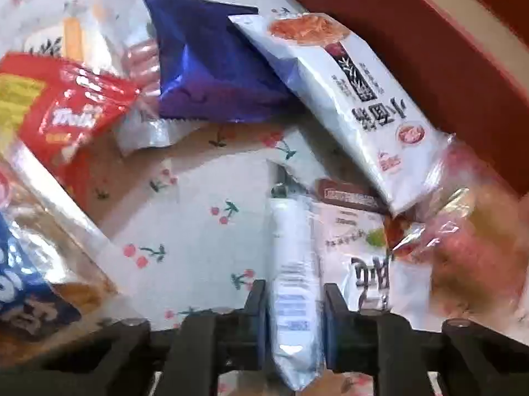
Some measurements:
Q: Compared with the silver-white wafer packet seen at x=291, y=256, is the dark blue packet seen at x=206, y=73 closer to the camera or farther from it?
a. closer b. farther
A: b
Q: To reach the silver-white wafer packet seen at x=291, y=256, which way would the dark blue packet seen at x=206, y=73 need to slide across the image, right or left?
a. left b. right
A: b
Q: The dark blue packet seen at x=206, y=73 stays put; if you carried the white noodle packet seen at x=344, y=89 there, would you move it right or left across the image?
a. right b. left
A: b
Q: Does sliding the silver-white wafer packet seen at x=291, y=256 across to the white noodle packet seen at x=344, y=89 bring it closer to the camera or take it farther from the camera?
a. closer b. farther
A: b
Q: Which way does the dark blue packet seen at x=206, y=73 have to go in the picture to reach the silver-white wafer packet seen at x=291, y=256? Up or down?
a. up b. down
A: b
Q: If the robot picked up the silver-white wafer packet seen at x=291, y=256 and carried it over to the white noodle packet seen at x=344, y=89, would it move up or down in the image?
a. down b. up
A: b
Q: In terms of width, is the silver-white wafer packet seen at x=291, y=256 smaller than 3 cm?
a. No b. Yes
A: b
